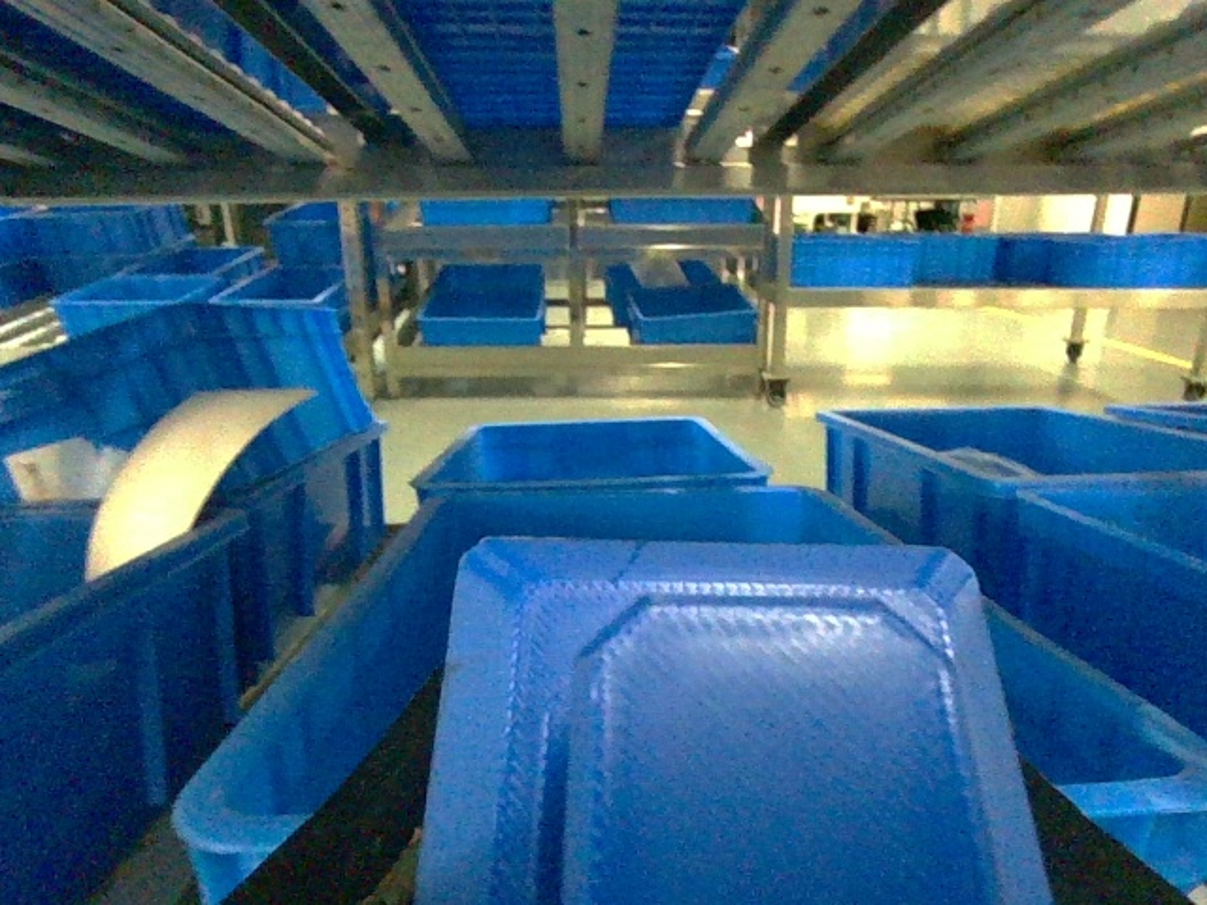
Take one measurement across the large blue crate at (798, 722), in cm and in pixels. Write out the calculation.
True size: about 4.8 cm
Opposite edges: (440, 722), (1008, 722)
Apparent size = 1008 - 440 = 568 px
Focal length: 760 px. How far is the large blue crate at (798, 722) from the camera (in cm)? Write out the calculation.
Depth = focal length * true size / apparent size = 760 * 4.8 / 568 = 6.4 cm
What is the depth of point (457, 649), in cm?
6.4
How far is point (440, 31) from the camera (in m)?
0.570
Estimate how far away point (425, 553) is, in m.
0.530
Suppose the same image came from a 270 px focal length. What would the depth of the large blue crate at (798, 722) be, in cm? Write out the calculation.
Depth = focal length * true size / apparent size = 270 * 4.8 / 568 = 2.3 cm
